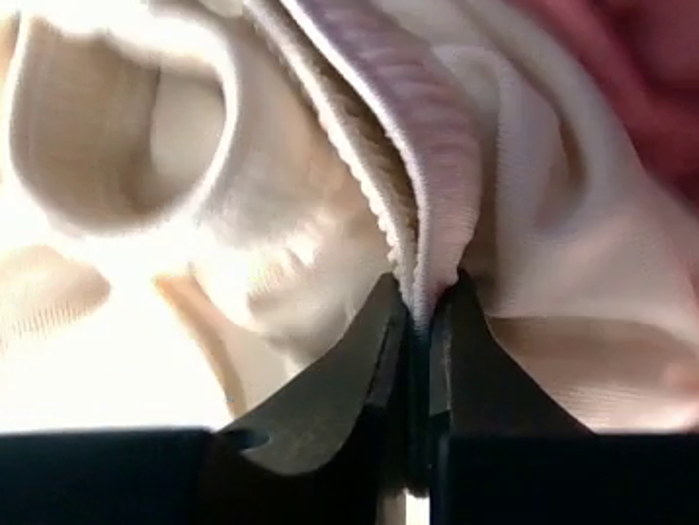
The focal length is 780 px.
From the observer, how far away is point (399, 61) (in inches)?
5.07

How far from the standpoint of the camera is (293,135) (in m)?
0.135

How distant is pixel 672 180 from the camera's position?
5.87 inches

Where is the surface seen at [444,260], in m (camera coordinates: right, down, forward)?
(0.016, 0.000, 0.126)

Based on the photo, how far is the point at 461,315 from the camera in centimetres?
11.7

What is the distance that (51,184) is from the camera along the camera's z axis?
0.155 meters

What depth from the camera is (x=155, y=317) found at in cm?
16.9

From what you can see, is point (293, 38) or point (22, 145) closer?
point (293, 38)

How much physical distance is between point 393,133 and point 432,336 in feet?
0.109

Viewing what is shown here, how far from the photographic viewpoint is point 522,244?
130 mm

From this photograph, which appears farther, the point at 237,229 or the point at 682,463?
the point at 237,229

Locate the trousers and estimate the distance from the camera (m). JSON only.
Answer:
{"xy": [414, 155], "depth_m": 0.121}

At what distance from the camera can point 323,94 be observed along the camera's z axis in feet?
0.419

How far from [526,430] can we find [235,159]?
0.245 ft

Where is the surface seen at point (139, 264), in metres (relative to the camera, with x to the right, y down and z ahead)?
(-0.040, 0.000, 0.156)

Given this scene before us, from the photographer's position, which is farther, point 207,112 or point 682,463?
point 207,112

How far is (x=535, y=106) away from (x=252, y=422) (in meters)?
0.080
